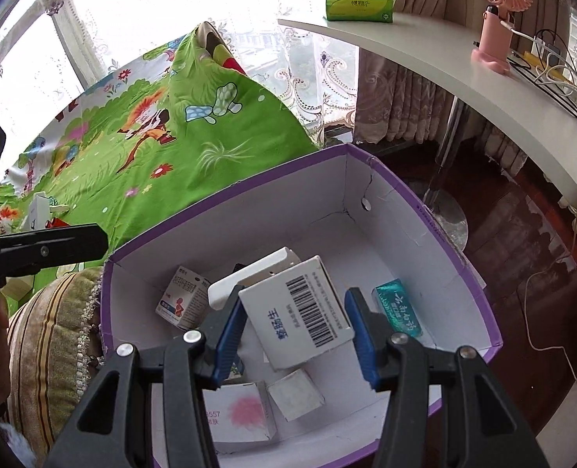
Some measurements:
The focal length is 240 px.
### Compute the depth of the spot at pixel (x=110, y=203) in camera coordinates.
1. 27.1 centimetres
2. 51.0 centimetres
1. 27.1 centimetres

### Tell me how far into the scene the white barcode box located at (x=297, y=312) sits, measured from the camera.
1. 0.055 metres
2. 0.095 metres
2. 0.095 metres

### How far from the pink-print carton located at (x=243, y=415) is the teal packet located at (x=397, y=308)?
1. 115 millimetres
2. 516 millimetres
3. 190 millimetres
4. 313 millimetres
3. 190 millimetres

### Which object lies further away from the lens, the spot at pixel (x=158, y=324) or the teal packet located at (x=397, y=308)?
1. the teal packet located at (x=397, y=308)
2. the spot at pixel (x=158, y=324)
2. the spot at pixel (x=158, y=324)

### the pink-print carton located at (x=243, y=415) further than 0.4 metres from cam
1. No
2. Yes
1. No

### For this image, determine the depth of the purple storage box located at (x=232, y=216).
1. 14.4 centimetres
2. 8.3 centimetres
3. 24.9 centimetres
3. 24.9 centimetres

